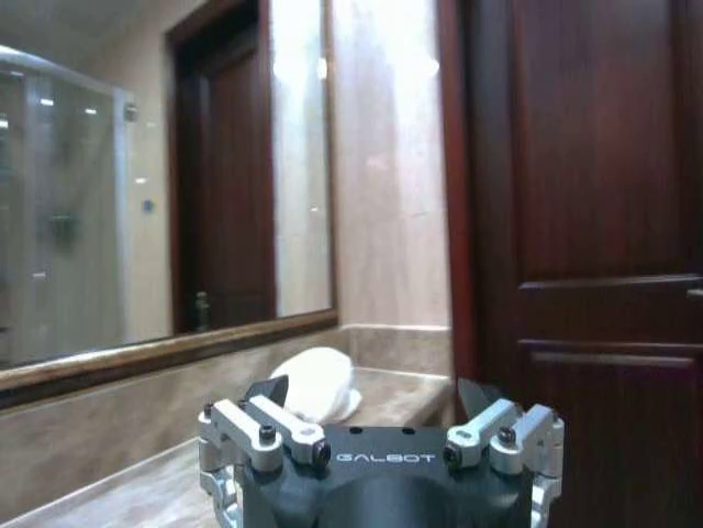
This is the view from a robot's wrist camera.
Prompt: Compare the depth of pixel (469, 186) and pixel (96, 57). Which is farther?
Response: pixel (96, 57)

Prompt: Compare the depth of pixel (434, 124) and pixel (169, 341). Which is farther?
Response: pixel (434, 124)

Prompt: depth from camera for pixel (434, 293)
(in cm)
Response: 114.8cm

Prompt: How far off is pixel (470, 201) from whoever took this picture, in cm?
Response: 111.2cm

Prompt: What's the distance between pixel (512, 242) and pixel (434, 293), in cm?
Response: 26.8cm

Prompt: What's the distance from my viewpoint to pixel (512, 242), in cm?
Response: 111.6cm

